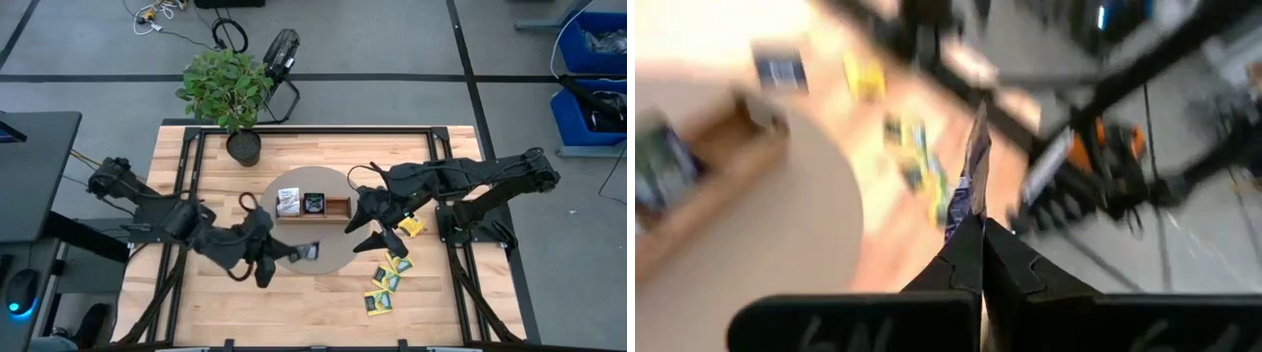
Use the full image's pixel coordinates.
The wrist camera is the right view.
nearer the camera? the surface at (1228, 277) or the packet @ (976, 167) The packet @ (976, 167) is nearer.
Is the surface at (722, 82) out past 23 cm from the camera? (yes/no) yes
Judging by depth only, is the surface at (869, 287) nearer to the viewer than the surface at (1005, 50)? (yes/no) yes
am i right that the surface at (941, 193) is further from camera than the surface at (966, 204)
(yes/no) yes
